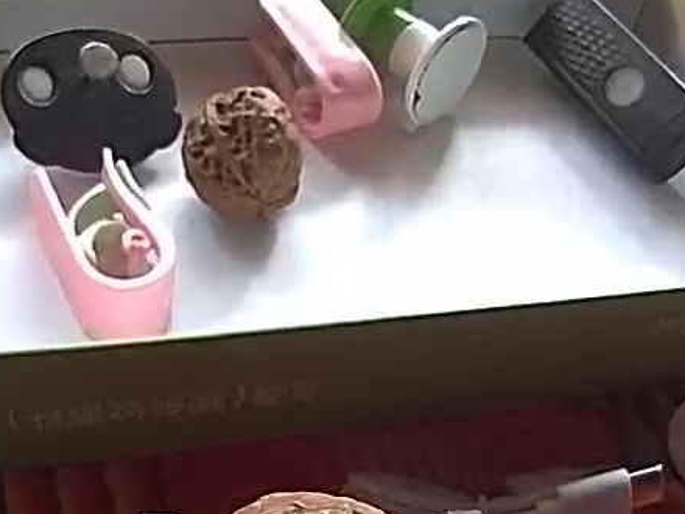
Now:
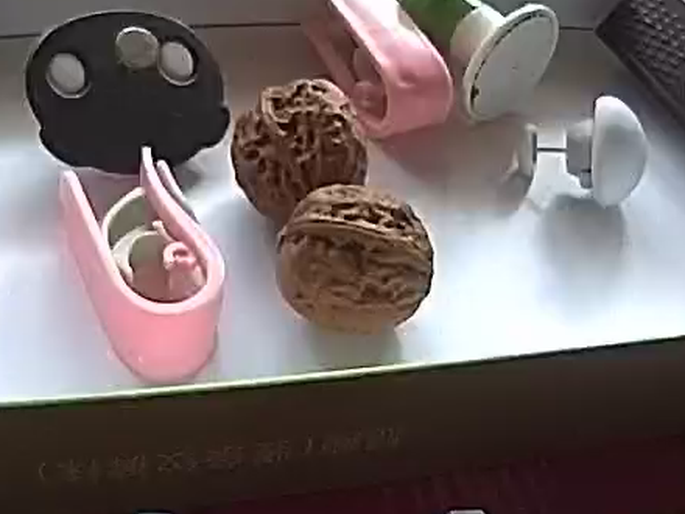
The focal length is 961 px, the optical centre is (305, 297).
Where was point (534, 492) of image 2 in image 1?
[447, 440]
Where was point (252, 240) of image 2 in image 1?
[200, 228]
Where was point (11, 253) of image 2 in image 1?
out of view
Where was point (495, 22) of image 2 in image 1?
[431, 35]
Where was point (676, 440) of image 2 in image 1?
[582, 400]
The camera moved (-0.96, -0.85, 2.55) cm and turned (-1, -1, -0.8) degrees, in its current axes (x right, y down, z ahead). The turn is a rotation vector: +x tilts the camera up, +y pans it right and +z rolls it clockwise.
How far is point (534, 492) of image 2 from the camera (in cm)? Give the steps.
In image 1: (447, 440)
Lens distortion: too large to triangulate
Estimated depth ≈ 17.2 cm
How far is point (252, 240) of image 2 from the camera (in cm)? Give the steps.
In image 1: (200, 228)
Lens distortion: small
Without the rotation = (200, 228) rotated by (1, 1, 0.8) degrees = (218, 210)
Parallax in x = 218 - 252 = -34 px
Pixels from centre = 218 - 305 = -87 px
Depth = (focal length * move right - pixels from centre * move ahead) / parallax = (961 * (-0.96) - (-87) * 2.55) / (-34) = (-922.56 - (-221.85)) / (-34) = -700.71 / (-34) = 20.6 cm
